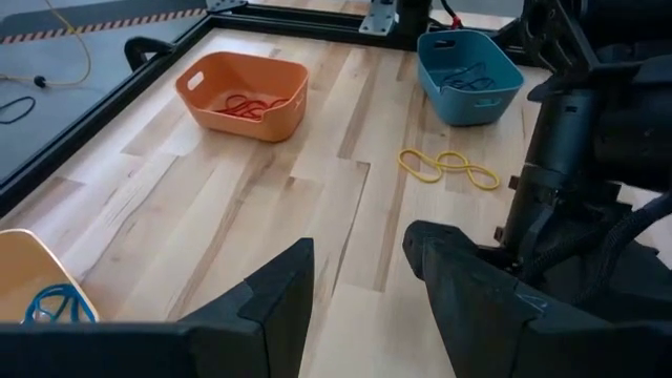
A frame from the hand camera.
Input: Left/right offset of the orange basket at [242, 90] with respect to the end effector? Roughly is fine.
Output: 150 millimeters left.
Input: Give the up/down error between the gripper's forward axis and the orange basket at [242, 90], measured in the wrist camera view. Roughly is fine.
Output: 26 millimeters up.
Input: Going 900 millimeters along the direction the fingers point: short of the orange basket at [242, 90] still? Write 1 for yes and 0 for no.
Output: 0
